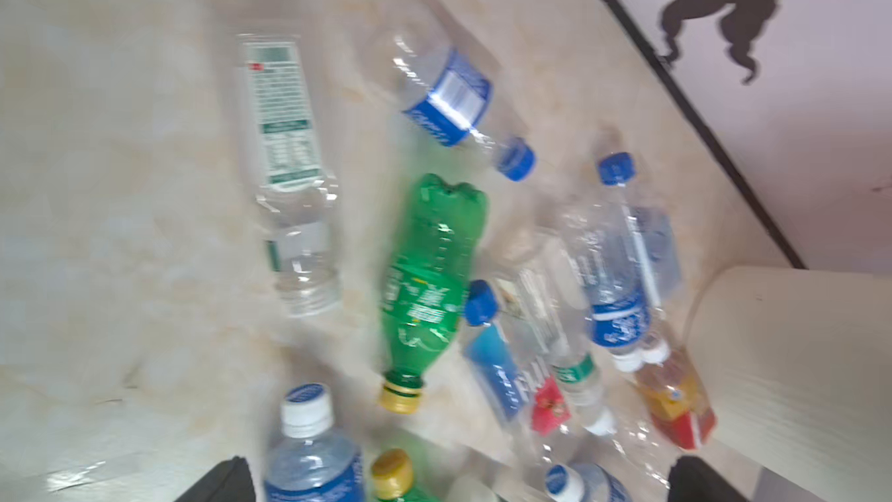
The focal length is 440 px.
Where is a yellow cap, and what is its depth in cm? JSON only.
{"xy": [394, 469], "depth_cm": 32.1}
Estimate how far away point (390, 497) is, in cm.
31.8
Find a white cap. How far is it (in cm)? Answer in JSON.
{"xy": [306, 405], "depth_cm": 28.1}
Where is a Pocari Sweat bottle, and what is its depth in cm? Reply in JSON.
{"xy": [314, 485], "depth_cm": 27.1}
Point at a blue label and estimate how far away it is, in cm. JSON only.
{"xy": [446, 112], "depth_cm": 30.9}
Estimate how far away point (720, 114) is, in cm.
56.6
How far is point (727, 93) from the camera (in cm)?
53.6
